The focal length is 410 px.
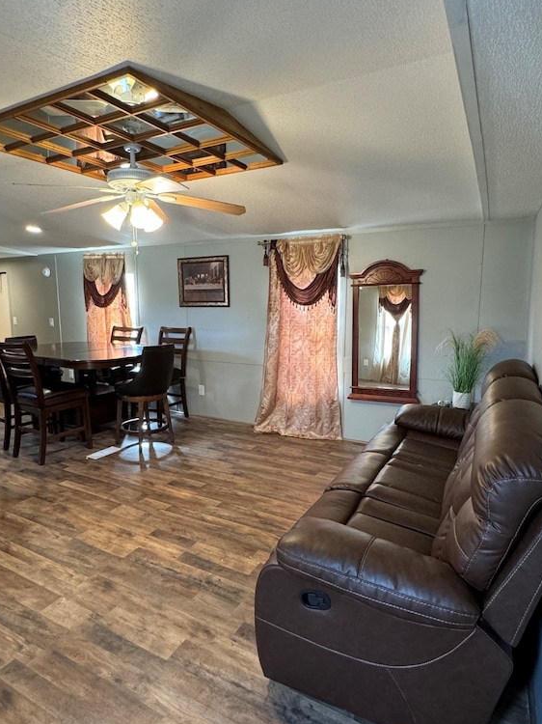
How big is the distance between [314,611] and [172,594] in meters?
1.01

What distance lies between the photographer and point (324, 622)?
137 cm

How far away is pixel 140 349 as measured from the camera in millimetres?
4410

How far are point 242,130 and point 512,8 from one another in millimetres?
1555

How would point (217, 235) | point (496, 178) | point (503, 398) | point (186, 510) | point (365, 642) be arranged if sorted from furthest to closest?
point (217, 235) > point (186, 510) > point (496, 178) > point (503, 398) > point (365, 642)

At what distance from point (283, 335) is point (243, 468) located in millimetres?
1550

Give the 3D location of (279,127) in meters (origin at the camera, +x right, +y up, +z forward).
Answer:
(0.05, 1.33, 2.33)

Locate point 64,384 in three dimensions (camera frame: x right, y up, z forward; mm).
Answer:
(-2124, -232, 4231)

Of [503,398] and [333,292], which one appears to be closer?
[503,398]

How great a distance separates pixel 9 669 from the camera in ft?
5.45

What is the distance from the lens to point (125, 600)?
6.69 ft

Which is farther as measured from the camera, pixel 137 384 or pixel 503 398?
pixel 137 384

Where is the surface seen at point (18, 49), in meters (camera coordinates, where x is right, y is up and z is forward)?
(-1.04, 1.29, 1.68)

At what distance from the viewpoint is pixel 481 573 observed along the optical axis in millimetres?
1220

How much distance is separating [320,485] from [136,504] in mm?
1410

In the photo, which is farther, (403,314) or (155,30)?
(403,314)

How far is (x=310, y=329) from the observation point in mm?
4354

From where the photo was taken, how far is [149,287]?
5396mm

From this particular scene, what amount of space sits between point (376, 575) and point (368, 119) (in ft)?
6.90

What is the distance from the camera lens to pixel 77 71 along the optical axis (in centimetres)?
181

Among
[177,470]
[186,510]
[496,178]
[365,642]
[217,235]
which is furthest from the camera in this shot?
[217,235]

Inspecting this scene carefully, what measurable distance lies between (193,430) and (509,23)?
4265mm

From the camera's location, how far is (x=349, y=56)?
167 cm
